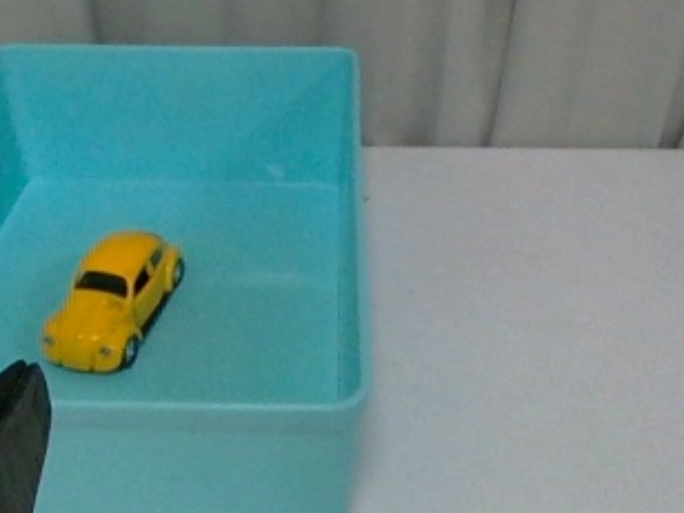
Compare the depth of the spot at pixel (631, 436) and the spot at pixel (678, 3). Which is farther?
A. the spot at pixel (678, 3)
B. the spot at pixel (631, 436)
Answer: A
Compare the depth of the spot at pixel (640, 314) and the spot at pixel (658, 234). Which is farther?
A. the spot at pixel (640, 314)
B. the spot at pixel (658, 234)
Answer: B
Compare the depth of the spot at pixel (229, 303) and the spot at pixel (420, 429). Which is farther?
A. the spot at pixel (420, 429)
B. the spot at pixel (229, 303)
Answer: B
